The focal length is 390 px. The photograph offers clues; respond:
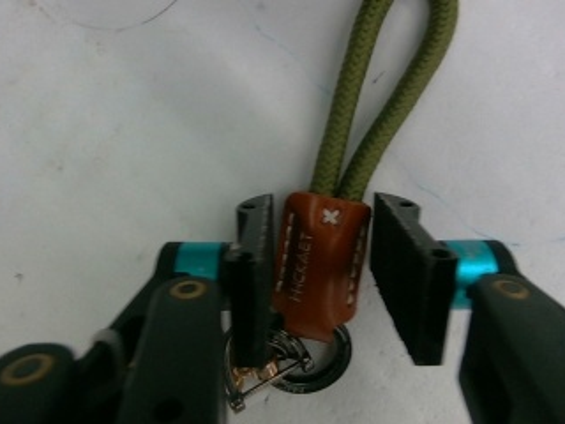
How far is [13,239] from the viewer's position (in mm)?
112

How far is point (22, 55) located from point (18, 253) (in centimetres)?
5.7

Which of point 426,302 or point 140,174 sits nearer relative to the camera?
point 426,302

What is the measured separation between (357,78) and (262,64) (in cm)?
2.7

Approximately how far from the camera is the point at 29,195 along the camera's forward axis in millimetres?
111

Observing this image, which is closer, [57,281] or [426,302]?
[426,302]

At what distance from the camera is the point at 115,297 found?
113 mm

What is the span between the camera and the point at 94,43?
10.8 cm

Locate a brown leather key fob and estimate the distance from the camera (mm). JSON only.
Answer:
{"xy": [322, 265], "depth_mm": 96}

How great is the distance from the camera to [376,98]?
0.107 m

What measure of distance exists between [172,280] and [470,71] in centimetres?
9.6

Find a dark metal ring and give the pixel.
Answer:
(325,363)

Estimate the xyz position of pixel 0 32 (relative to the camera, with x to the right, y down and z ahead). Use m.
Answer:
(-0.080, -0.051, 0.108)

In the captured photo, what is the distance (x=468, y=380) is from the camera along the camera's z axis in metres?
0.068

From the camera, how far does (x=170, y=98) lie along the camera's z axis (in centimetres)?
10.8

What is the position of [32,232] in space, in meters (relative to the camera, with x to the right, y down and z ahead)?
(-0.073, 0.006, 0.112)

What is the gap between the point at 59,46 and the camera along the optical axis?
0.108m
